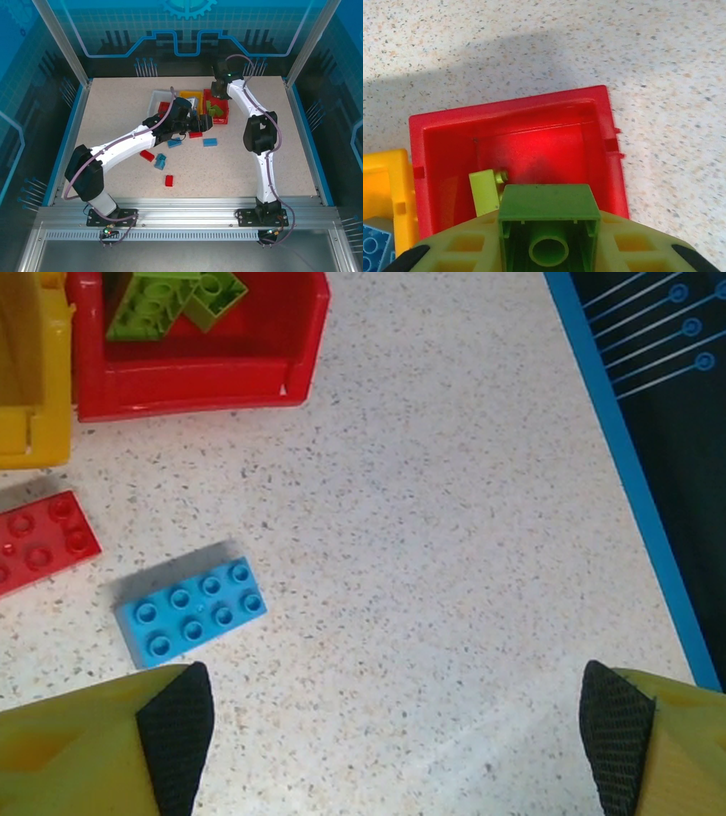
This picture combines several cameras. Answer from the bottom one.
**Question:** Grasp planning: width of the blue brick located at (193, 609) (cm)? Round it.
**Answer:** approximately 3 cm

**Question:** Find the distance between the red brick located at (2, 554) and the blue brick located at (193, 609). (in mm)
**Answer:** approximately 82 mm

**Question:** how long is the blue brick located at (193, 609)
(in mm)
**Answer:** approximately 65 mm

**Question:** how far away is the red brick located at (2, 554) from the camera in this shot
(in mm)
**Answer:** approximately 226 mm

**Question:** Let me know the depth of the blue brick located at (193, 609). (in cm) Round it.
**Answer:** approximately 27 cm

